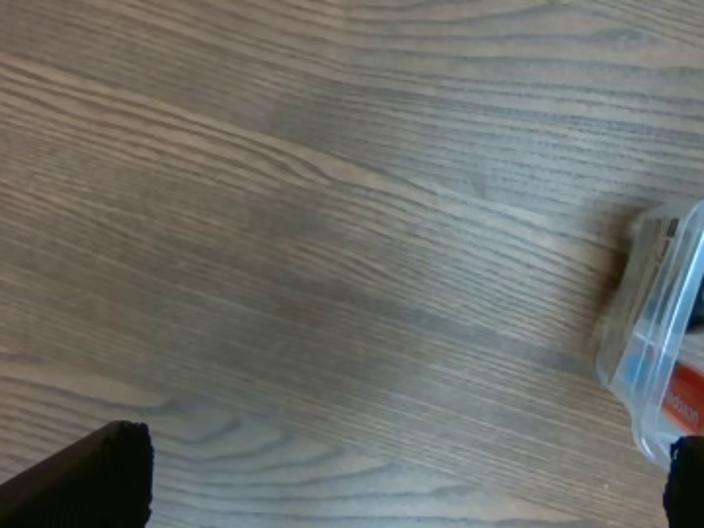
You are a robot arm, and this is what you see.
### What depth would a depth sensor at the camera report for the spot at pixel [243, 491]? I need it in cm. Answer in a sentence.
It's 38.3 centimetres away.

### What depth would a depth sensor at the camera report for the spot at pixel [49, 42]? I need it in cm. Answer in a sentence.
It's 36.7 centimetres away.

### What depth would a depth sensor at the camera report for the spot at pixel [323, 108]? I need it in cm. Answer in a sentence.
It's 36.1 centimetres away.

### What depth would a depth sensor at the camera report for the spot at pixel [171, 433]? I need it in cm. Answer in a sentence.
It's 38.3 centimetres away.

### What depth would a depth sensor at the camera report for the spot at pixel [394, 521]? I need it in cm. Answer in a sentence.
It's 38.0 centimetres away.

